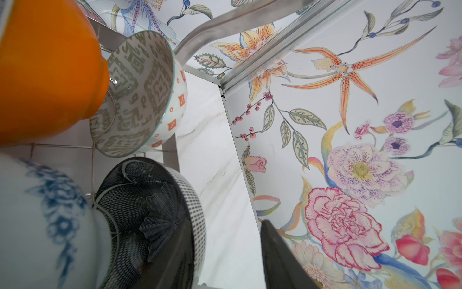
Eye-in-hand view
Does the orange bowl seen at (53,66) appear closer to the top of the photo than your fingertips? yes
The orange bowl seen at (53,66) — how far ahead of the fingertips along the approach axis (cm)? 2.8 centimetres
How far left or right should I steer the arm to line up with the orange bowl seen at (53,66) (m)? 0.091 metres to the left
